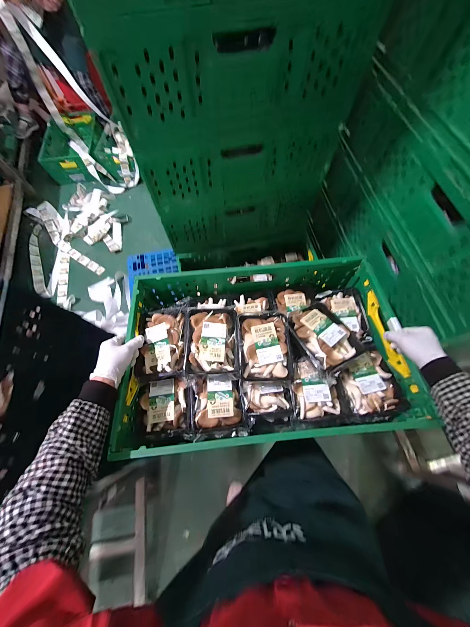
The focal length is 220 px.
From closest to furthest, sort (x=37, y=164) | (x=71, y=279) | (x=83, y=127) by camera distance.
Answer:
1. (x=71, y=279)
2. (x=37, y=164)
3. (x=83, y=127)

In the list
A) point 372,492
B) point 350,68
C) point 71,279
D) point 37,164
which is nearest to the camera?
point 350,68

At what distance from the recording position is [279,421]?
559 mm

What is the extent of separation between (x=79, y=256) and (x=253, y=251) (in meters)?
1.367

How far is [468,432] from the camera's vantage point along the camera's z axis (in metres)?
0.327

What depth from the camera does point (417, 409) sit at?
1.456 ft

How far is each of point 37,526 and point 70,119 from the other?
275.6 cm

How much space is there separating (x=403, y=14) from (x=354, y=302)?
72.6 cm

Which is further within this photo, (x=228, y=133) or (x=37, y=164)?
(x=37, y=164)

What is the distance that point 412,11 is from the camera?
53.8 centimetres

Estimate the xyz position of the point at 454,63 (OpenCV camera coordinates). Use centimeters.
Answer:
(45.5, -51.9, 46.7)

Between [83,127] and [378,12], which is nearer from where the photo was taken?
[378,12]

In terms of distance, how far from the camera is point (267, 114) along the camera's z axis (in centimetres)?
58.3

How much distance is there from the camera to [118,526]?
1.076 metres

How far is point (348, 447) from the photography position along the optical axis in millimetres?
1129

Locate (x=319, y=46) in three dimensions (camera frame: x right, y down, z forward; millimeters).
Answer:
(179, -563, 474)

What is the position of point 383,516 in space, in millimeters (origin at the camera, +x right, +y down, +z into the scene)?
(672, 918, 1015)

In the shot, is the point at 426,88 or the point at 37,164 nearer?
the point at 426,88

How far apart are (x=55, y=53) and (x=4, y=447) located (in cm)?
242.4

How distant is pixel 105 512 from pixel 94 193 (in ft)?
6.931

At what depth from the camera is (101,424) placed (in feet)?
1.213

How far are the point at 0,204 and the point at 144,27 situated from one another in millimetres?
1930

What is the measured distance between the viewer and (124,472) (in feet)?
3.148
